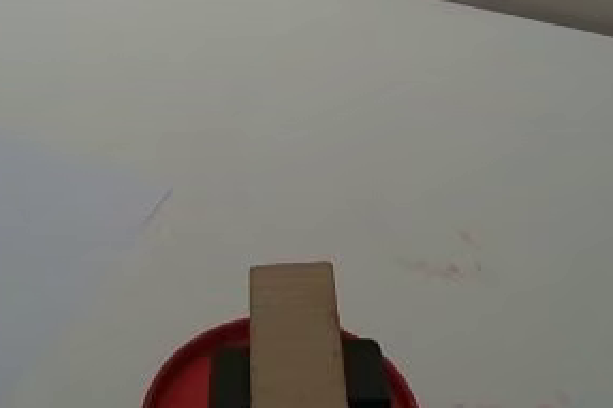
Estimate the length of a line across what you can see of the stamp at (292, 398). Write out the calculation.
True span ≈ 1.8 cm
Opposite edges: (250, 401), (348, 396)
Apparent span = √((348 − 250)² + (401 − 396)²) = 98 px
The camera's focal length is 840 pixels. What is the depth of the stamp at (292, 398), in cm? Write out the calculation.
Depth = focal length × true span / apparent span = 840 × 1.8 / 98 = 15.4 cm
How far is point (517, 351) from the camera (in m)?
0.241
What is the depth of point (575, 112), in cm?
32.5
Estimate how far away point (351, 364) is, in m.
0.157
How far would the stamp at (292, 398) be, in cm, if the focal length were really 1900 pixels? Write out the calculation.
Depth = focal length × true span / apparent span = 1900 × 1.8 / 98 = 34.9 cm
